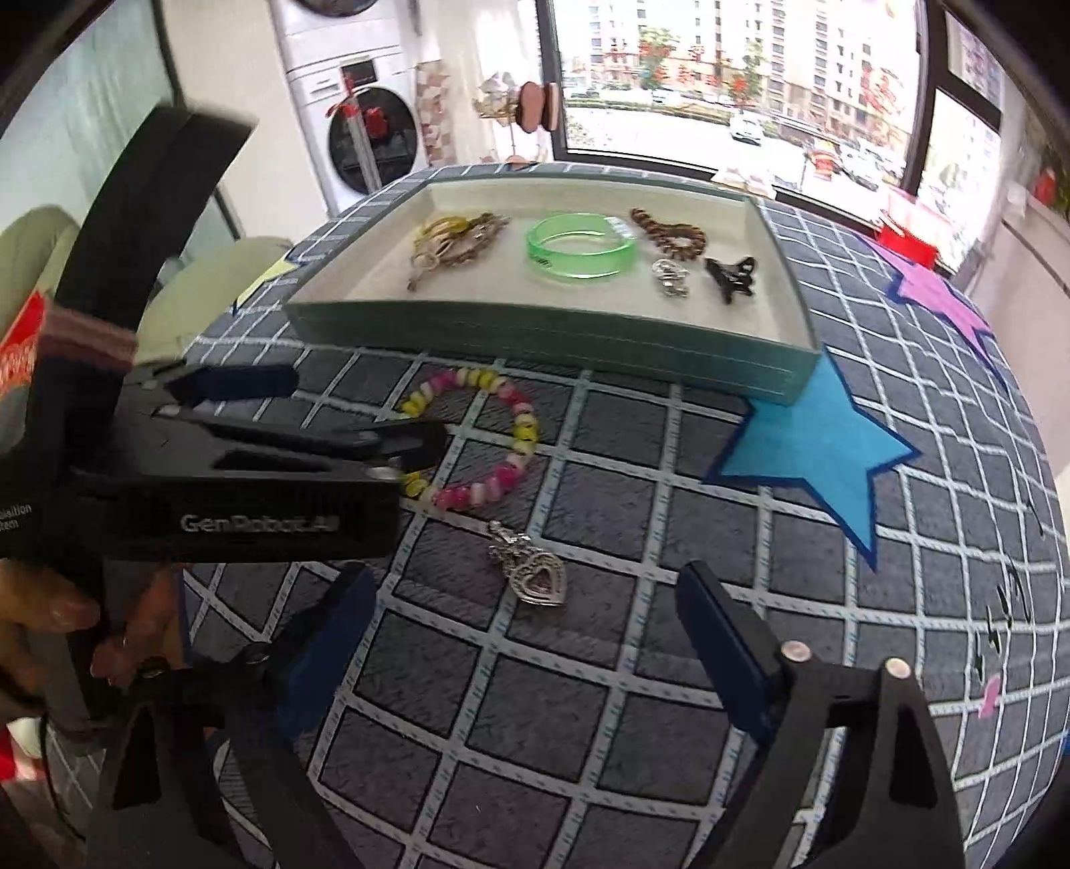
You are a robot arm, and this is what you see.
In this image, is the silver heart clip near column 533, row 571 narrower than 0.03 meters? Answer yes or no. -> yes
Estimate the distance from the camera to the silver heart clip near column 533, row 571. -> The depth of the silver heart clip near column 533, row 571 is 0.134 meters.
